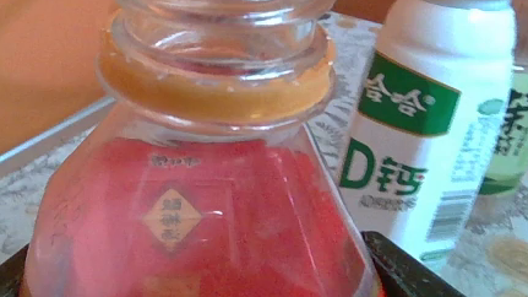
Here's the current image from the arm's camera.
Against the red bottle @ (196,257), in depth from the camera, the dark-green label @ (401,98) is farther.
For the dark-green label @ (401,98) to get to the red bottle @ (196,257), it must be dragged across the image to the left.
Considering only the image's vertical axis, the way the red bottle @ (196,257) lies from the dark-green label @ (401,98) is down.
